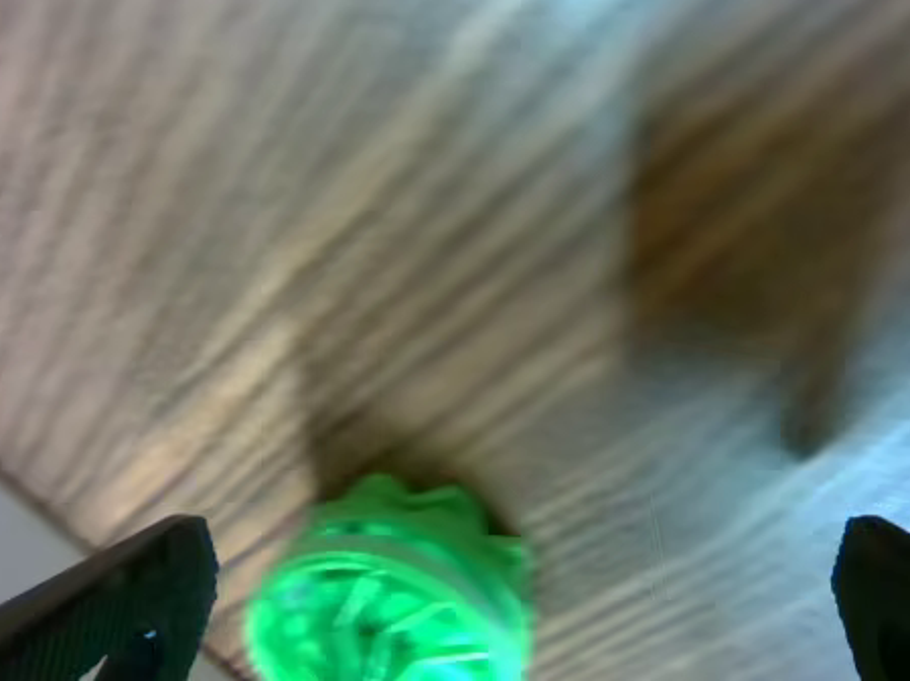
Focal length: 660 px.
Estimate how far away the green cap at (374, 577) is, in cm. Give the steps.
Physical size ≈ 4.6 cm
Edge pixels: (268, 577), (527, 577)
Apparent size = 527 - 268 = 259 px
Depth = focal length · physical size / apparent size = 660 · 4.6 / 259 = 11.7 cm
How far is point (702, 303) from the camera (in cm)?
10.6
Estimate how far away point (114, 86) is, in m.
0.114
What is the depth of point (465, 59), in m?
0.101
